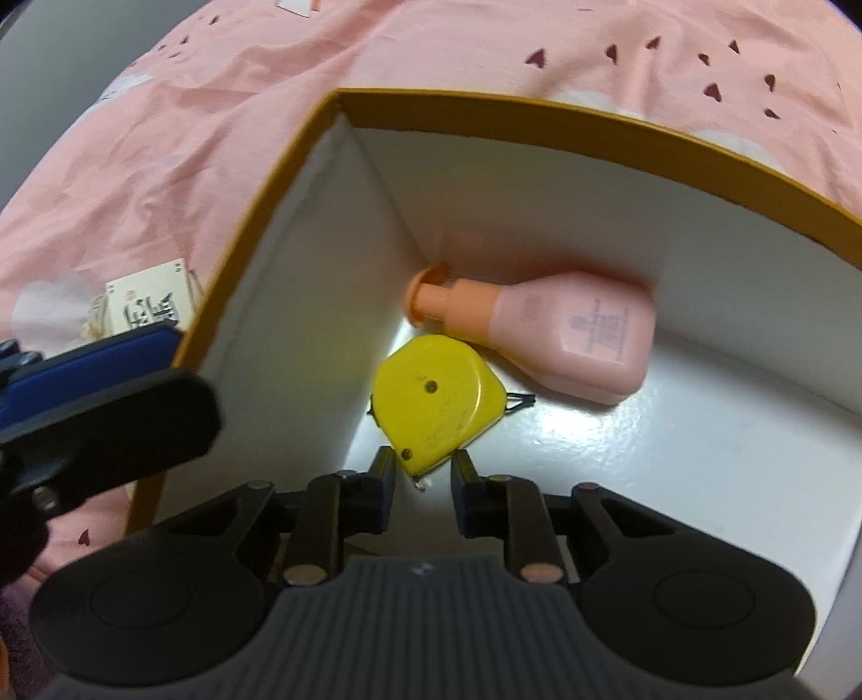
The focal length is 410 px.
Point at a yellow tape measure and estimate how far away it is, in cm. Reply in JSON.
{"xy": [437, 399], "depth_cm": 16.6}
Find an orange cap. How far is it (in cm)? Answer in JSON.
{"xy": [472, 309], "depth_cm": 16.1}
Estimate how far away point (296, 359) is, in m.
0.13
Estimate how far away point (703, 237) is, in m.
0.09
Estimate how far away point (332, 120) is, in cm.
10.3
